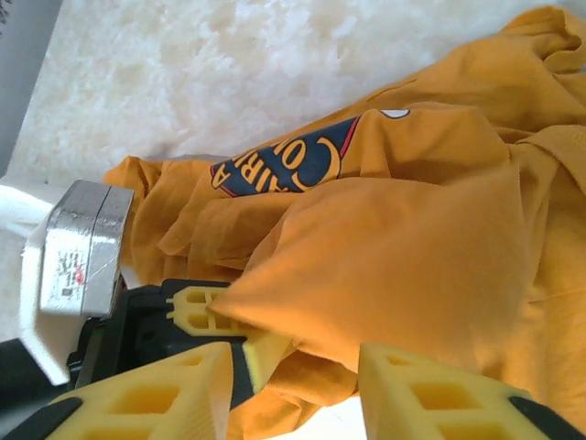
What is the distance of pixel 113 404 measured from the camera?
63 mm

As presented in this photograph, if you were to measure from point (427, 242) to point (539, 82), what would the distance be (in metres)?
0.141

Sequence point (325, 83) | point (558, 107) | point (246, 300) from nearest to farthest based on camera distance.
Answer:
point (246, 300) → point (558, 107) → point (325, 83)

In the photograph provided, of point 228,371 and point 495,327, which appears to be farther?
point 495,327

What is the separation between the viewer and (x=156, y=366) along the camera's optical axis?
76mm

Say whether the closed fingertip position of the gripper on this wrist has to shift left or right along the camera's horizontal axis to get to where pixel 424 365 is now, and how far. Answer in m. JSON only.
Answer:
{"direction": "right", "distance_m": 0.027}

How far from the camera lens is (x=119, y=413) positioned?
6.2 centimetres

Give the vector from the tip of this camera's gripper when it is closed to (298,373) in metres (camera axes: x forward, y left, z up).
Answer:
(0.130, -0.003, -0.058)

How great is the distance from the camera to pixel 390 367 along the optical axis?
0.075m

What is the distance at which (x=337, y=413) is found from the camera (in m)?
0.267

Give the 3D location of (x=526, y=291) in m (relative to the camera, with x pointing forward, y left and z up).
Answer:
(0.186, -0.122, -0.035)

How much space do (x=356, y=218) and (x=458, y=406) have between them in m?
0.128

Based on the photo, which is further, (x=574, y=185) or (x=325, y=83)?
(x=325, y=83)

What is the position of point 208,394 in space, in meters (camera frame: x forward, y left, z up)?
(0.070, 0.017, -0.033)

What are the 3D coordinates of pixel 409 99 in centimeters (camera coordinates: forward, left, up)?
(26.3, -8.6, 9.1)

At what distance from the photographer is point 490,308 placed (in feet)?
0.601

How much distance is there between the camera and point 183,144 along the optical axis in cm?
39.0

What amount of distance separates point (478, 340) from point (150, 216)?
287 mm

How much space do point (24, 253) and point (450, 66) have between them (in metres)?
0.270

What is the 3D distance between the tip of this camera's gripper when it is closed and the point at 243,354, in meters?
0.078

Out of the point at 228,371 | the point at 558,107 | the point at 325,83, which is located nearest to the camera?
the point at 228,371

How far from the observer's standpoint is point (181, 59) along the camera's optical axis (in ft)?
1.370

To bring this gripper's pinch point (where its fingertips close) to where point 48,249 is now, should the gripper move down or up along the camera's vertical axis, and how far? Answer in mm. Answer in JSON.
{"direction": "up", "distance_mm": 26}

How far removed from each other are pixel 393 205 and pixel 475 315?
7.0 centimetres

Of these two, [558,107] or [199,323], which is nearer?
[199,323]

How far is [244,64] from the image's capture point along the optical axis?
0.373 metres

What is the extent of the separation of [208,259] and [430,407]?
0.807 feet
